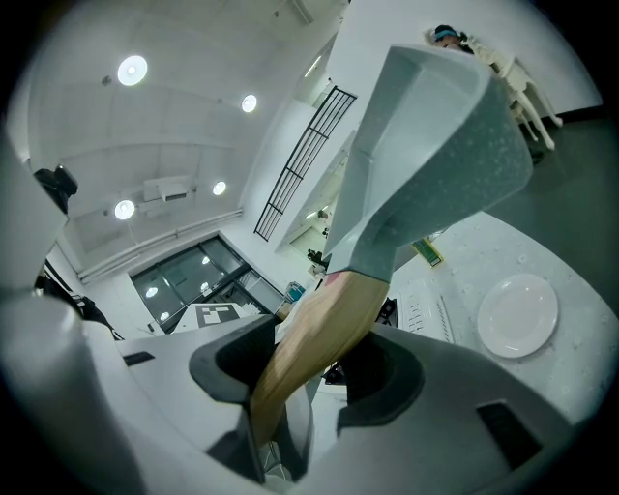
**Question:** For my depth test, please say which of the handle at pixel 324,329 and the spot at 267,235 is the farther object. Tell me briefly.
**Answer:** The spot at 267,235 is deeper.

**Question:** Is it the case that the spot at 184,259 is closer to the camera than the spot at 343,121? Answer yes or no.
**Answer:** no

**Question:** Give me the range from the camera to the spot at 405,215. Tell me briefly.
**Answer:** Around 0.15 meters.

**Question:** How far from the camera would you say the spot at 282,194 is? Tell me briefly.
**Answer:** Roughly 5.33 meters from the viewpoint.

